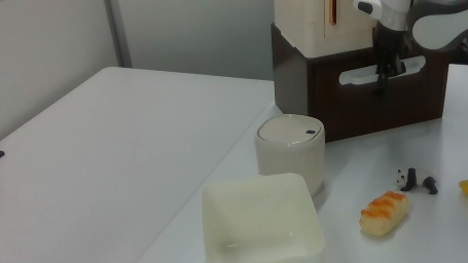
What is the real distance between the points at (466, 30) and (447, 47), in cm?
4.9
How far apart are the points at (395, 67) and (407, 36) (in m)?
0.069
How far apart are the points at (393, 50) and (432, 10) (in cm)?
22.8
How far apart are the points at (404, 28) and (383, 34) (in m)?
0.052
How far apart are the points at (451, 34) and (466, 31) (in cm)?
2.5
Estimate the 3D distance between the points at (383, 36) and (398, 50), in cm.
4.7
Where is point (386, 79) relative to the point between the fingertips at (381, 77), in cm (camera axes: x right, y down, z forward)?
0.8, 0.9, -1.8
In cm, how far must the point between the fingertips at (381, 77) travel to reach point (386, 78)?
2.7
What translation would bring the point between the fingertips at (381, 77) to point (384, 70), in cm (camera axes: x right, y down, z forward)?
-0.3, -0.3, -5.3
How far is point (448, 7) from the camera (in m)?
1.017
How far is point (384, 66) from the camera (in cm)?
131.5
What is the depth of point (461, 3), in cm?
100.6
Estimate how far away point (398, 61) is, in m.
1.270
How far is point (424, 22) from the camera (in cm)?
104.4
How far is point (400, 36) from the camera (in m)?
1.219
